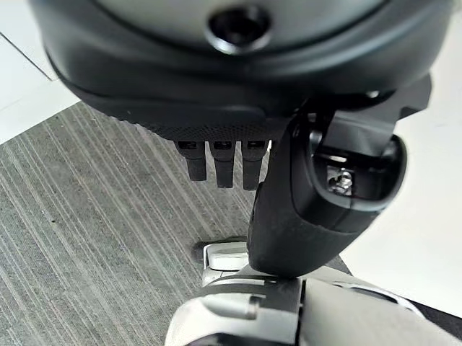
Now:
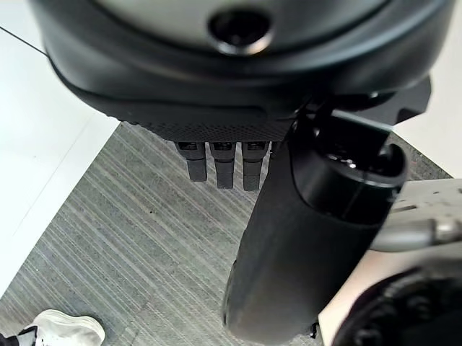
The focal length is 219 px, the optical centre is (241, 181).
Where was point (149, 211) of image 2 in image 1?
[52, 220]
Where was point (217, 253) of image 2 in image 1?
[117, 287]
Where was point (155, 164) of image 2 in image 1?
[80, 170]
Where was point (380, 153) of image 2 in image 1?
on the gripper
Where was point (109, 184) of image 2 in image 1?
[14, 174]
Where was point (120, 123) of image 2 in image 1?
[56, 113]
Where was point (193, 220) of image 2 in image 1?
[102, 244]
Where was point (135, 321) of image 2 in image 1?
out of view
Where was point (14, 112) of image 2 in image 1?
out of view
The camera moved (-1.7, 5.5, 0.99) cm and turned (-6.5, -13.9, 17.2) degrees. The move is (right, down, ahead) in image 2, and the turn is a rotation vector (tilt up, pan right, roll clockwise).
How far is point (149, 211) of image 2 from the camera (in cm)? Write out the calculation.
In image 1: (52, 220)
Lens distortion: small
Without the rotation = (52, 220) rotated by (6.5, 13.9, -17.2) degrees = (145, 229)
Parallax in y = 229 − 211 = 18 px
Pixels from centre = 229 − 181 = 48 px
Depth = (focal length × move down − pixels from centre × move ahead) ÷ parallax = (219 × 5.5 − 48 × 0.99) ÷ 18 = (1204.5 − 47.52) ÷ 18 = 1156.98 ÷ 18 = 64.3 cm
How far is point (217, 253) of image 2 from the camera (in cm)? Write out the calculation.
In image 1: (117, 287)
Lens distortion: small
Without the rotation = (117, 287) rotated by (6.5, 13.9, -17.2) degrees = (211, 271)
Parallax in y = 271 − 253 = 18 px
Pixels from centre = 271 − 181 = 90 px
Depth = (focal length × move down − pixels from centre × move ahead) ÷ parallax = (219 × 5.5 − 90 × 0.99) ÷ 18 = (1204.5 − 89.1) ÷ 18 = 1115.4 ÷ 18 = 62.0 cm
